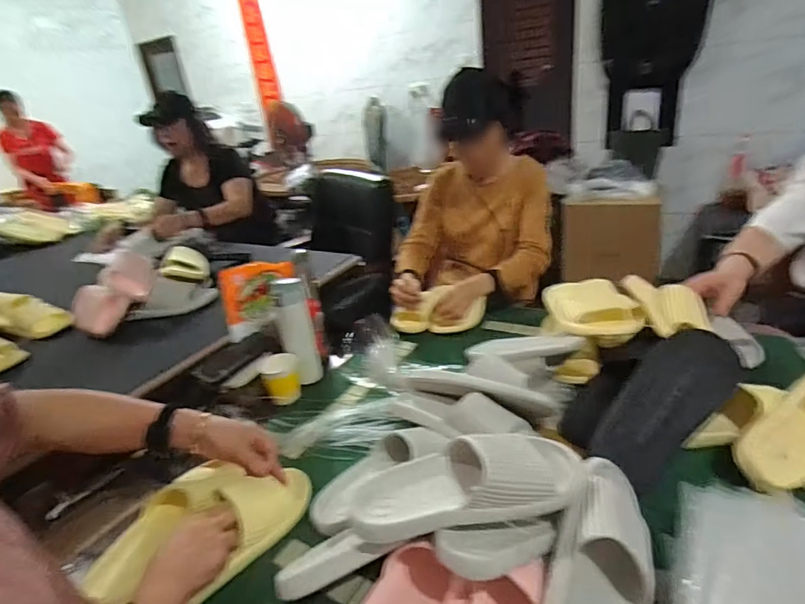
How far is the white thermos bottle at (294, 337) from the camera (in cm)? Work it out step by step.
Edge pixels: (285, 278), (308, 385)
Physical size parallel to the image plane ≈ 22.8 cm
Apparent size = √((308 − 285)² + (385 − 278)²) = 109 px
Focal length ≈ 470 px
Depth = focal length × physical size ÷ apparent size = 470 × 22.8 ÷ 109 = 98.3 cm
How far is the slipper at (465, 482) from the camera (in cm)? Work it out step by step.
Edge pixels: (352, 502), (581, 461)
Physical size parallel to the image plane ≈ 26.7 cm
Apparent size = √((581 − 352)² + (502 − 461)²) = 233 px
Depth = focal length × physical size ÷ apparent size = 470 × 26.7 ÷ 233 = 53.9 cm
